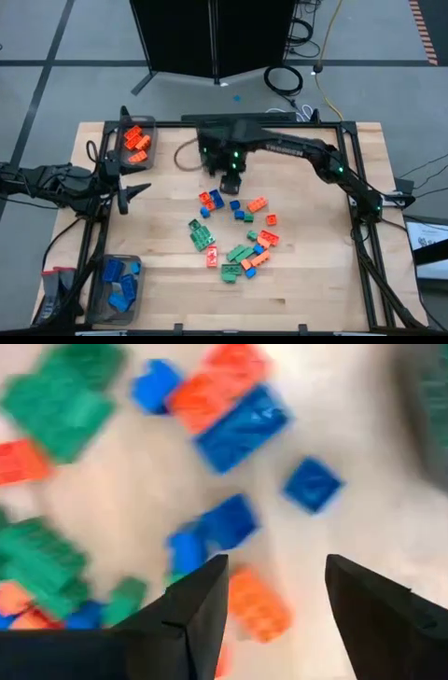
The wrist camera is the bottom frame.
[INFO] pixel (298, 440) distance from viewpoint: 0.22 meters
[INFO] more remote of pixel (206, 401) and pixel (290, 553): pixel (290, 553)
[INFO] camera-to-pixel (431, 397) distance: 0.15 meters
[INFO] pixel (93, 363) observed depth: 0.22 meters
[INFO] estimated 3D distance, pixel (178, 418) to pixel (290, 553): 0.14 meters
